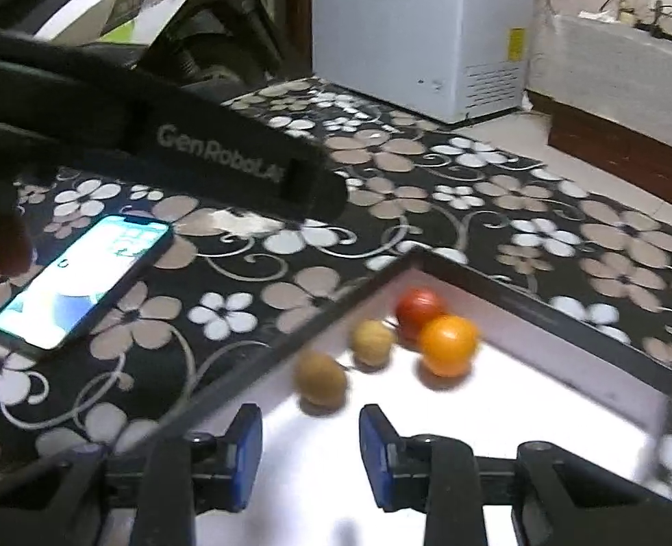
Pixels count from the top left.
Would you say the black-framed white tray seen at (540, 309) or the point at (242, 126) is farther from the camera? the black-framed white tray seen at (540, 309)
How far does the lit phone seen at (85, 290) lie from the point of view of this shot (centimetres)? 31.6 centimetres
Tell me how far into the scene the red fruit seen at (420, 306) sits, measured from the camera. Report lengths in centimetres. 28.1 centimetres
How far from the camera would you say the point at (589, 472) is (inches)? 3.0 inches
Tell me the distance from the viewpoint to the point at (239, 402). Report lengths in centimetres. 22.6 centimetres
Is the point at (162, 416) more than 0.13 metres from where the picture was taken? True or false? true
